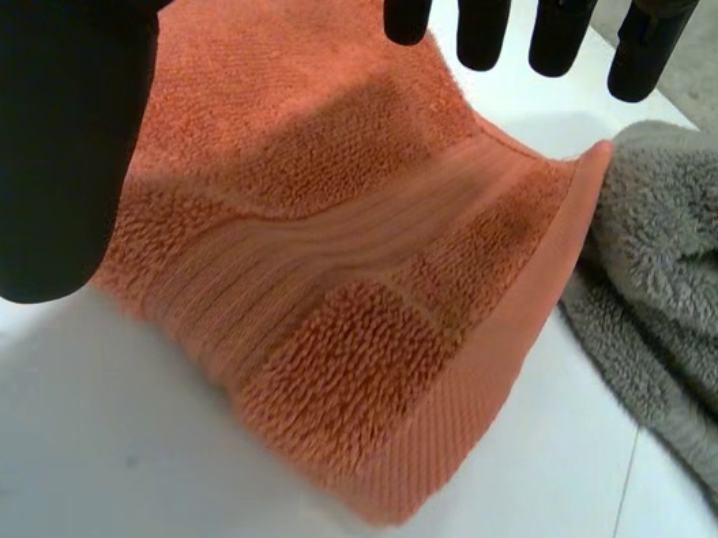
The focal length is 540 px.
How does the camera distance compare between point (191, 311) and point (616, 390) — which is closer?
point (191, 311)

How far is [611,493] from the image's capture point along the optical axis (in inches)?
7.17

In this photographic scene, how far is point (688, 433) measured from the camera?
0.645ft

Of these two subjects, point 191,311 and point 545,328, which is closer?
point 191,311

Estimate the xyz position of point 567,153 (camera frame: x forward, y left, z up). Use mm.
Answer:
(305, -121, 67)

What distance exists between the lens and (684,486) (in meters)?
0.197

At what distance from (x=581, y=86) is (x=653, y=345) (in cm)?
24.7

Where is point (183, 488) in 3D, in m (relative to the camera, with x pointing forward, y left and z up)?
(0.125, 0.040, -0.050)

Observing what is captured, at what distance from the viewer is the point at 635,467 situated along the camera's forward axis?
0.627 feet

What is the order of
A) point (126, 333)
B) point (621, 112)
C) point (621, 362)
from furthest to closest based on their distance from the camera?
point (621, 112) → point (621, 362) → point (126, 333)

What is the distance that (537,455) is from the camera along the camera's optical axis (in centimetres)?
17.6

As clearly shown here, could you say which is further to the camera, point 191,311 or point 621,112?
point 621,112

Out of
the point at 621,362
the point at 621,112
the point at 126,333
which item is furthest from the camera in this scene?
the point at 621,112

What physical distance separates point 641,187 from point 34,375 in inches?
7.33

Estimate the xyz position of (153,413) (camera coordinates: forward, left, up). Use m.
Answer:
(0.129, 0.048, -0.034)

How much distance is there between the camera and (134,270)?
0.455 ft

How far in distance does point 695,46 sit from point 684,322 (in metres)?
0.434

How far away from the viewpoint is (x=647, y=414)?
200mm

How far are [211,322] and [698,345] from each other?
16.4 centimetres

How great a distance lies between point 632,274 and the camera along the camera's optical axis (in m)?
0.177

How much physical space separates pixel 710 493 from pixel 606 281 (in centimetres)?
9.0

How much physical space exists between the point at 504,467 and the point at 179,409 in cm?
10.1

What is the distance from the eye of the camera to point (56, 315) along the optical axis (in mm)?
129
